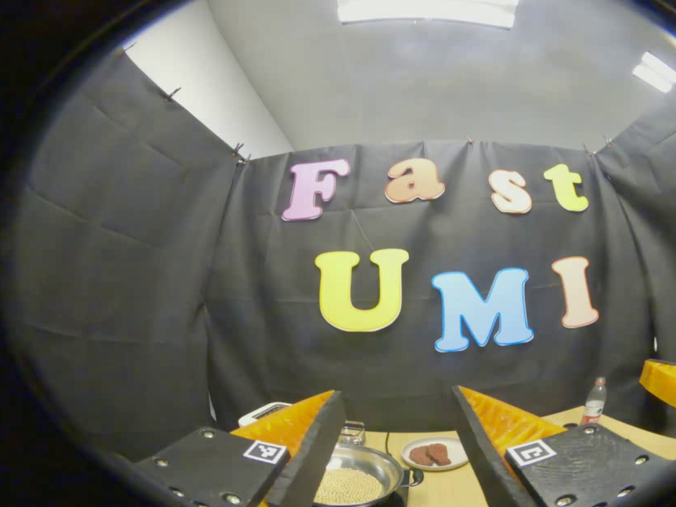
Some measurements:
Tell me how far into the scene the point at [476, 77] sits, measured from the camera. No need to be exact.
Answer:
157 cm
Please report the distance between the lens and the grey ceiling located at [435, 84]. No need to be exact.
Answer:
179 cm
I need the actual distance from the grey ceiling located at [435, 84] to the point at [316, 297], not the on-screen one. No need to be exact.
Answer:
229 cm
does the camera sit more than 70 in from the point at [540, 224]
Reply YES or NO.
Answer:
NO
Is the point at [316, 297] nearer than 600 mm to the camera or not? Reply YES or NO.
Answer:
NO
